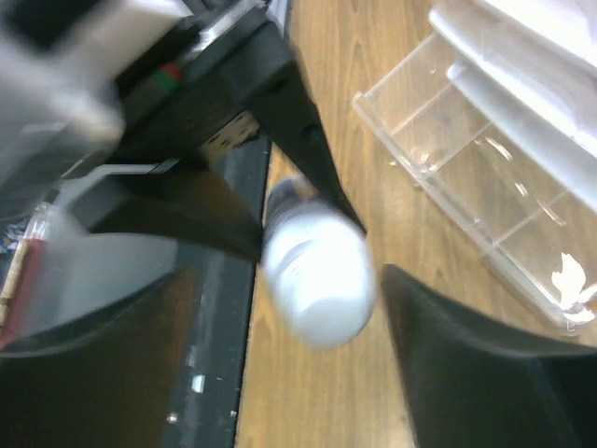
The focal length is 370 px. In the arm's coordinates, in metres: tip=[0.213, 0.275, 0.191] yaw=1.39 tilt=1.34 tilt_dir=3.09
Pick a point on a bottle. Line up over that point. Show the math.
Bottle: pixel (315, 261)
Spot straight below the gripper: (286, 274)
Offset right in the picture: about 0.026 m
Offset up in the picture: about -0.007 m, ignoring height (the point only appears above the landing spot because of the viewpoint)
Picture right, in the arm's axes = (cos(yaw), sin(yaw)) = (cos(1.39), sin(1.39)) = (0.180, 0.984)
Picture up, in the arm's axes = (-sin(yaw), cos(yaw)) = (-0.984, 0.180)
Move = offset right * picture right + offset up * picture up = 0.026 * (0.180, 0.984) + (-0.007) * (-0.984, 0.180) = (0.012, 0.024) m
Target = tip + move = (0.213, 0.275) + (0.012, 0.024) = (0.225, 0.299) m
Length of the move = sqrt(0.012^2 + 0.024^2) = 0.027 m
Lined up before the move (within 0.02 m)? 0.027 >= 0.02, so no
